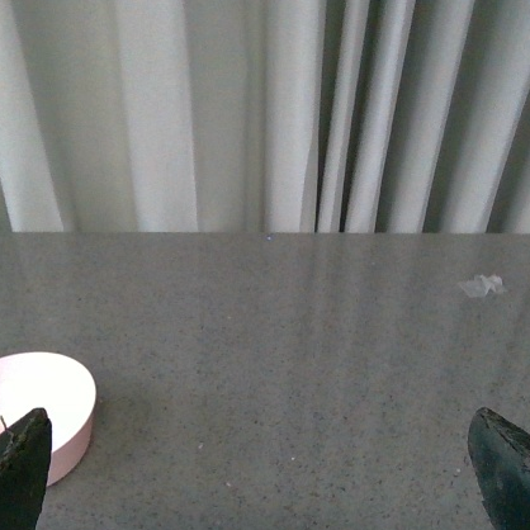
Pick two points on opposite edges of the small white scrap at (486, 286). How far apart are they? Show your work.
Actual size: about 5.2 cm
Endpoints: (459, 286), (504, 286)
Size in pixels = 504 - 459 = 45 px
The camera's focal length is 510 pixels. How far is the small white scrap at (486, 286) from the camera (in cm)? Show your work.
Distance = focal length * actual size / size in pixels = 510 * 5.2 / 45 = 58.9 cm
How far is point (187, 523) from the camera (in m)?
0.34
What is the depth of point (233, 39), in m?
0.58
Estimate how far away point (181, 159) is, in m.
0.65
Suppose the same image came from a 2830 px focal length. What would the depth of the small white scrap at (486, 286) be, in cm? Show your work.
Distance = focal length * actual size / size in pixels = 2830 * 5.2 / 45 = 327.0 cm
